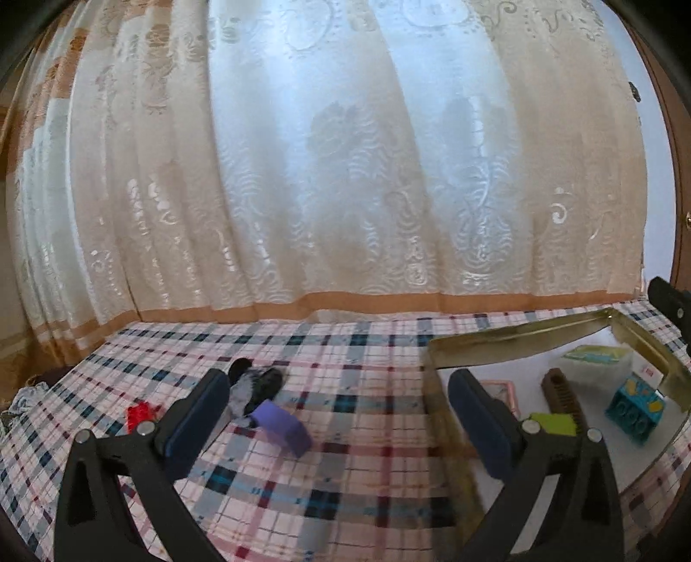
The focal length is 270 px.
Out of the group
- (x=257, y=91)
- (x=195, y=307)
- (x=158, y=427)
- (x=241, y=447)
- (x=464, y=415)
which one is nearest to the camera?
(x=158, y=427)

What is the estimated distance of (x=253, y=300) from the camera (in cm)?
40.0

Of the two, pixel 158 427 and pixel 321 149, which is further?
pixel 321 149

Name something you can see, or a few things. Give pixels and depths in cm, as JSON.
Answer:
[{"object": "plaid cloth", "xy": [346, 484], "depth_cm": 15.5}, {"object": "purple block", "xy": [283, 426], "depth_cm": 17.2}]

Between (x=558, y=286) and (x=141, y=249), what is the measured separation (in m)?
0.724

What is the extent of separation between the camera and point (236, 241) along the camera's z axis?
358 mm

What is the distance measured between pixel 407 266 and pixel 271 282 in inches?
7.57

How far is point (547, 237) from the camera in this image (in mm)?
287

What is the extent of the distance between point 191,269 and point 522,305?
54.1 centimetres

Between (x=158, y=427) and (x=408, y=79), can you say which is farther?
(x=408, y=79)

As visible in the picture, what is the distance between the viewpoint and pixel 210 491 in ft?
0.477

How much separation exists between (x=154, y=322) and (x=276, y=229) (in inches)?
14.13

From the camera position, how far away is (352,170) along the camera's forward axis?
0.306 m

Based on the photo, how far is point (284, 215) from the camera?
35.6cm

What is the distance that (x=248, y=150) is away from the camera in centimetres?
29.9

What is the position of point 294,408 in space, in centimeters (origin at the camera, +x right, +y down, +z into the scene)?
(-4.2, 10.8, 23.5)

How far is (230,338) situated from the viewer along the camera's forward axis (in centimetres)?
37.9

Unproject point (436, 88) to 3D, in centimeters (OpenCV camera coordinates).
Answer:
(12.1, -25.4, 23.4)
